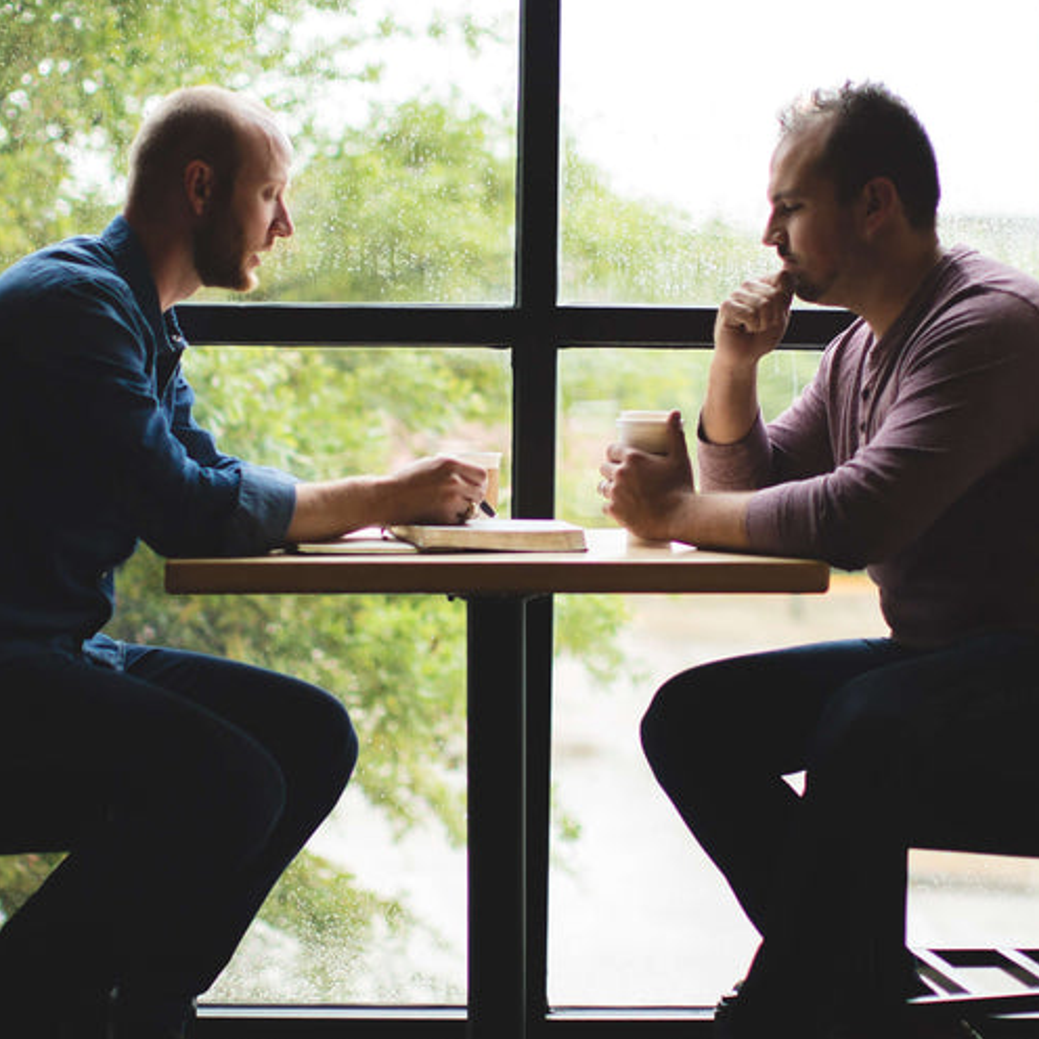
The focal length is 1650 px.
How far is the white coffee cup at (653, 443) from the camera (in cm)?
217.4
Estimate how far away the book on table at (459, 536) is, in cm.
193.9
